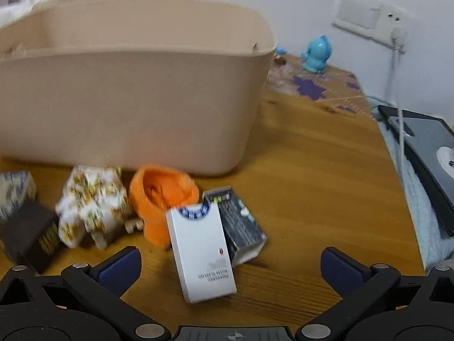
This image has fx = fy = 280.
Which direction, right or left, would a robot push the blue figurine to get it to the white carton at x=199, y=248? left
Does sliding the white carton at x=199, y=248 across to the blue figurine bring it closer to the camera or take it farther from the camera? farther
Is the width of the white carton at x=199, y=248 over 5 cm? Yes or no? No
